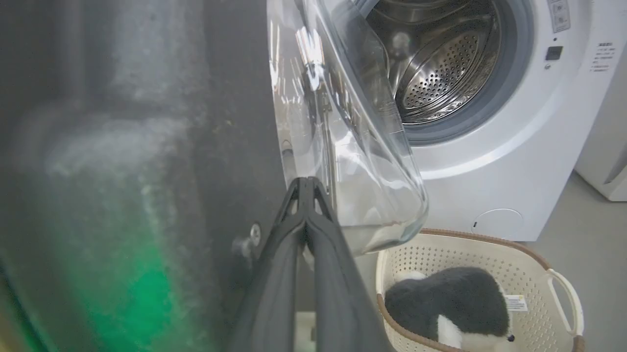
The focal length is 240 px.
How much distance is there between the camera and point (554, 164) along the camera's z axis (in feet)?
1.517

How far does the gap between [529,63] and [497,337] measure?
47.9cm

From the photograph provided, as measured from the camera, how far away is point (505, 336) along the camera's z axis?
1.261 ft

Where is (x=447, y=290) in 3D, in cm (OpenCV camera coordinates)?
(25.4, 22.2, 43.0)

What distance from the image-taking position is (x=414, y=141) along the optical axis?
1.692ft

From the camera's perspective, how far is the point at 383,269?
0.471 metres

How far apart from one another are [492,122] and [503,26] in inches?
6.86

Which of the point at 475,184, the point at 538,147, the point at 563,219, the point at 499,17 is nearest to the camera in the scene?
the point at 499,17

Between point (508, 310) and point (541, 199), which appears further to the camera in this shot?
point (541, 199)

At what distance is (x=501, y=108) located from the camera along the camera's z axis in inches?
17.61

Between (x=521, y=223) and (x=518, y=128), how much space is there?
25.6cm

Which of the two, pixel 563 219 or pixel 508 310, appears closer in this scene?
pixel 508 310

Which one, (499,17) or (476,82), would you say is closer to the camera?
(499,17)

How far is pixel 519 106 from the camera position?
437 millimetres

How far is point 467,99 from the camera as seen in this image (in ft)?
1.559

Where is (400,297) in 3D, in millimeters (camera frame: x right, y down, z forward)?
(179, 253, 466)

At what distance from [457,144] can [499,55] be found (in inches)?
7.16

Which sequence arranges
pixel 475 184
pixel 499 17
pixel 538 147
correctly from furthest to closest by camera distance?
pixel 475 184
pixel 538 147
pixel 499 17

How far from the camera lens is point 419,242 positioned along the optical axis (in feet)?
1.737

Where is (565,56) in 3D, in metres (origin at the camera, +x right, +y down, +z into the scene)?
(0.436, -0.195, 0.376)

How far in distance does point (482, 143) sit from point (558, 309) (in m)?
0.314

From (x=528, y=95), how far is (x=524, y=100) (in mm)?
11

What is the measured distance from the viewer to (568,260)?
55.0 cm
